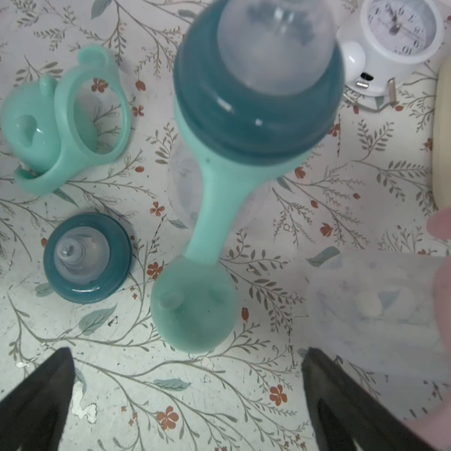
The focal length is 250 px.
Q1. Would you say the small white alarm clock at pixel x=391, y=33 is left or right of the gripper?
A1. Confirmed: right.

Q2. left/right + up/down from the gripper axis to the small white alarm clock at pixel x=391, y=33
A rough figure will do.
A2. You'd move 19 cm right and 13 cm up.

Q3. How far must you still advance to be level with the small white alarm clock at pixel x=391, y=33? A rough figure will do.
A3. Still 23 cm.

